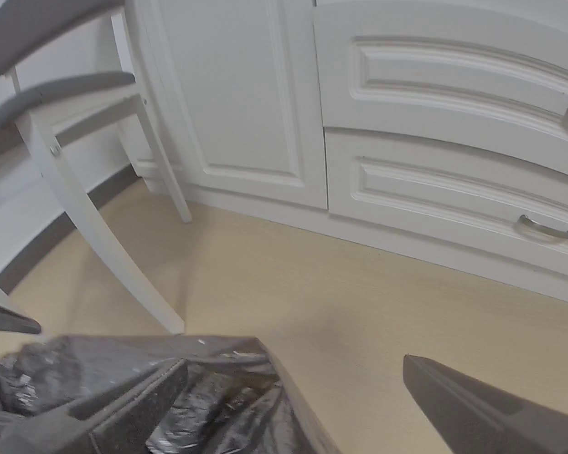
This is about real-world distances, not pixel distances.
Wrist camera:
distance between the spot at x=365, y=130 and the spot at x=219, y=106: 30.3 centimeters
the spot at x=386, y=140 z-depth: 33.7 centimeters
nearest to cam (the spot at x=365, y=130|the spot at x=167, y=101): The spot at x=365, y=130
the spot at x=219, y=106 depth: 45.9 centimeters
